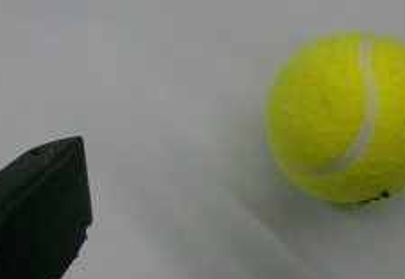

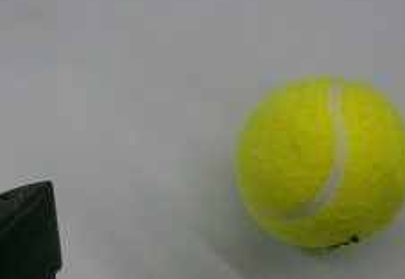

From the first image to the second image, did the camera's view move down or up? up
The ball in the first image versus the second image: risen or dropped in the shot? risen
